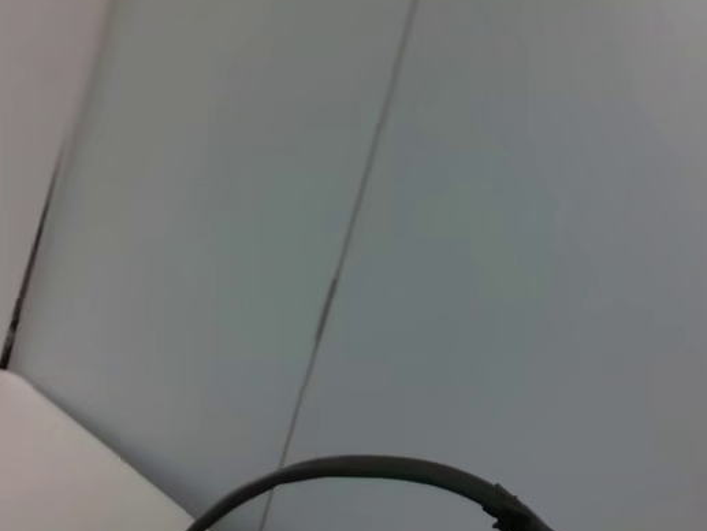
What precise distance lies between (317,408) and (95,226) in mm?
334

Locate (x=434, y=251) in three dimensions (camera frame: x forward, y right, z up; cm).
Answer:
(50.4, 4.9, 0.9)

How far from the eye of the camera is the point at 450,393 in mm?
479

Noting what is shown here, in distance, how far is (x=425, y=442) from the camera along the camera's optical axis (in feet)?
1.60

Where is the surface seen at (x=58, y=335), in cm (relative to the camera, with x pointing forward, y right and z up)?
(79.1, -27.5, -6.6)

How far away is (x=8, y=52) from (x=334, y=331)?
429mm

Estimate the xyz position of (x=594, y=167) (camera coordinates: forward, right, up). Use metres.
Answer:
(0.433, 0.127, 0.052)

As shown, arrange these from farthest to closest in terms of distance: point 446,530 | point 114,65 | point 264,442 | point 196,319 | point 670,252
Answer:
point 114,65 → point 196,319 → point 264,442 → point 446,530 → point 670,252

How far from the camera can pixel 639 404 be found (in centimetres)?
39.6

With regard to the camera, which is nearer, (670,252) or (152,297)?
(670,252)

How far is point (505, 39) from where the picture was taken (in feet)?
1.60

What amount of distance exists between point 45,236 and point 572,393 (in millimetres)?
587

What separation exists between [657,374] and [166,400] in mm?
408

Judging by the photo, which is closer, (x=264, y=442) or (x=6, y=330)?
(x=264, y=442)

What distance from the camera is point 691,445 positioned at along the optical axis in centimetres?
37.6

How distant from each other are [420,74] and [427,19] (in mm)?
36

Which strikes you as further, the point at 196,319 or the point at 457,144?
the point at 196,319

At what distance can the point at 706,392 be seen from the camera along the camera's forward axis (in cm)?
37.5

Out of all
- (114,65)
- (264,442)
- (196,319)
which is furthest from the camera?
(114,65)

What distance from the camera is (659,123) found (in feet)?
1.35

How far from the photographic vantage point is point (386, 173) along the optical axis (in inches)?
21.30

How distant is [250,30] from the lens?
0.66 m

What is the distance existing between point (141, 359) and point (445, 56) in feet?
1.19
